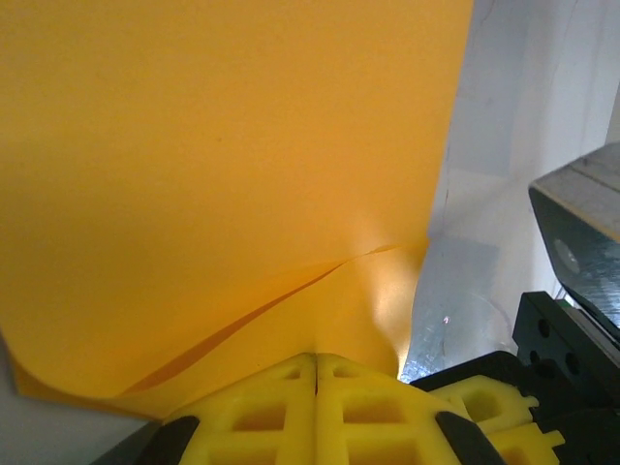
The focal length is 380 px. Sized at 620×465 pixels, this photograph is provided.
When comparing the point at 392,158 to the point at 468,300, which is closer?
the point at 392,158

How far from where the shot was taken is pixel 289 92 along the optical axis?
7.2cm

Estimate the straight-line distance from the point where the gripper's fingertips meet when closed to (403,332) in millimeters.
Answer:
44

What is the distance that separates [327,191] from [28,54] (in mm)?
58

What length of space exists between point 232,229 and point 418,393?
4.6 cm

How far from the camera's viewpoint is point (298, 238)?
83 millimetres

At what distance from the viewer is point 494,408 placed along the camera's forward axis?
11.5 centimetres

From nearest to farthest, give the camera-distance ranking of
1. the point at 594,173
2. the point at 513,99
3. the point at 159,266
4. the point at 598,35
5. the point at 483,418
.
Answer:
the point at 159,266
the point at 594,173
the point at 483,418
the point at 513,99
the point at 598,35

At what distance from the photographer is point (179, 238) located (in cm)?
6.2

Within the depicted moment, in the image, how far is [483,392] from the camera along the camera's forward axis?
119mm

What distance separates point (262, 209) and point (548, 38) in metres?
0.20

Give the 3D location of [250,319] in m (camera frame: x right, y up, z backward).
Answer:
(-0.012, -0.018, -0.078)

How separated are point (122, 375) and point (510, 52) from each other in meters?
0.17

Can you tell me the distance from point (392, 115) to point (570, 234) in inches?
2.07

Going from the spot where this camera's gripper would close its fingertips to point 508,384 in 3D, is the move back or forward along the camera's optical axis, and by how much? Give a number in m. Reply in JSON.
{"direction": "forward", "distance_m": 0.024}

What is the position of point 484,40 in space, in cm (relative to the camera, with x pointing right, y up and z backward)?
(6.1, 6.8, -13.3)

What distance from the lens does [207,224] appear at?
6.5 cm

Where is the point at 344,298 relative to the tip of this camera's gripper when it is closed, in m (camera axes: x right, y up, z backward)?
(0.007, 0.018, -0.004)

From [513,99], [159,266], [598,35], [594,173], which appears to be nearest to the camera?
[159,266]

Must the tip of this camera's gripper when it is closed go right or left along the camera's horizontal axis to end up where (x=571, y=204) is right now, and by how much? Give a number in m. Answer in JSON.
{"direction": "right", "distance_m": 0.058}

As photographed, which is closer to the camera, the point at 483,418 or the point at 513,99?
the point at 483,418

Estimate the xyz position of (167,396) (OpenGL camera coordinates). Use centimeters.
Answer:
(-2.5, -2.9, -6.7)

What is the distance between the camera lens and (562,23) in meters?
0.20

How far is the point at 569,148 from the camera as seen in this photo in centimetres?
29.4

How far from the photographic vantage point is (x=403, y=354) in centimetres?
13.0

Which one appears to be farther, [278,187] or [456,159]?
[456,159]
